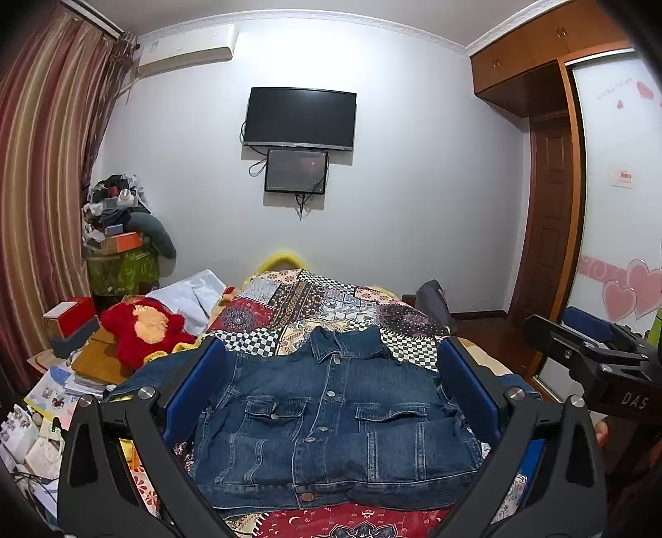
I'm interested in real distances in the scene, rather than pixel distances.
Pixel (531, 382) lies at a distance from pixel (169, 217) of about 271 cm.
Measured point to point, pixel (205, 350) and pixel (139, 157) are 219 cm apart.
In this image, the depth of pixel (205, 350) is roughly 9 cm.
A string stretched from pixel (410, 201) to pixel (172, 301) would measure 165 cm.
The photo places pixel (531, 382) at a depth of 107 cm.
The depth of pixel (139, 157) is 144 cm.
